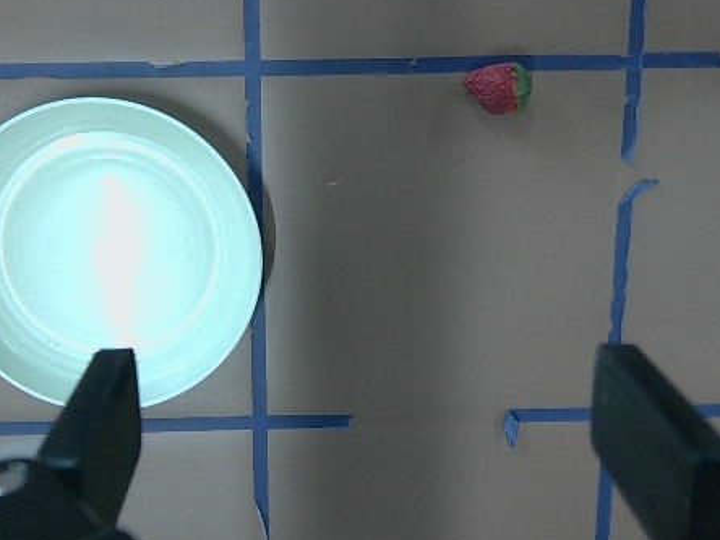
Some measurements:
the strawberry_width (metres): 0.035
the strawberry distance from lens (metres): 0.440
